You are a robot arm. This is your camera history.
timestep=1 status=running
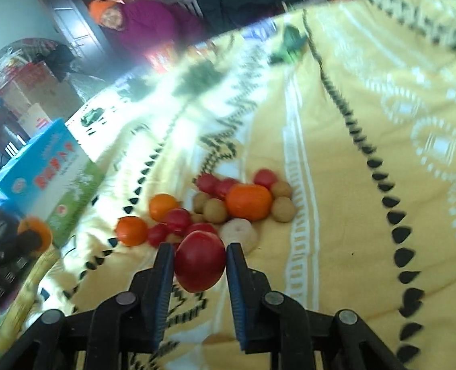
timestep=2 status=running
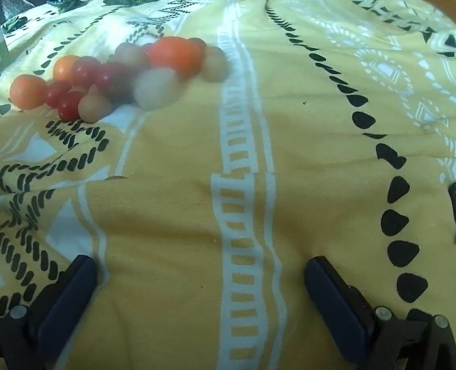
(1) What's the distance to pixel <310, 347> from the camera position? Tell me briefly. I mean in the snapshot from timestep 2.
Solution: The image puts pixel <310, 347> at a depth of 75 mm.
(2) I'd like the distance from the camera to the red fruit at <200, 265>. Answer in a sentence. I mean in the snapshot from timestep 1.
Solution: Seen from the camera, the red fruit at <200, 265> lies at a depth of 107 mm.
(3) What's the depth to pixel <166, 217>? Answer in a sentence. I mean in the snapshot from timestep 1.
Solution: From where the picture was taken, pixel <166, 217> is about 255 mm away.
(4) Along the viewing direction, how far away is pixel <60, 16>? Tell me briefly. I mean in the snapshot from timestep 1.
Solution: The distance between the lens and pixel <60, 16> is 1575 mm.
